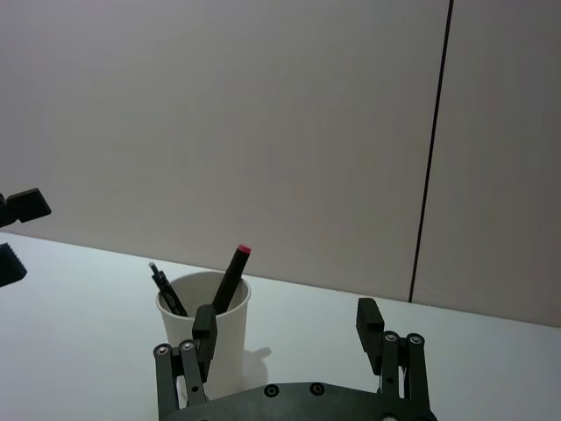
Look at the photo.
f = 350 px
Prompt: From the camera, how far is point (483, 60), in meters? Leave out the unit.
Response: 0.387

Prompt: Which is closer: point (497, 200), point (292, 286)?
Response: point (497, 200)

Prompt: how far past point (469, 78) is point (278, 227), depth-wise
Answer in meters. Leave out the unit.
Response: 0.151

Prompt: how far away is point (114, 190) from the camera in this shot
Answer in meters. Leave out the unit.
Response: 0.627

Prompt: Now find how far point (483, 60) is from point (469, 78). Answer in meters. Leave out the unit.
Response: 0.022

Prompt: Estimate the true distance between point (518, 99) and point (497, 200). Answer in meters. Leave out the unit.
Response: 0.121

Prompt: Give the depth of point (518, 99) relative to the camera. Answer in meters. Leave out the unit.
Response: 0.388

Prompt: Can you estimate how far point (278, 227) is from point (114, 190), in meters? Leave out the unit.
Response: 0.315

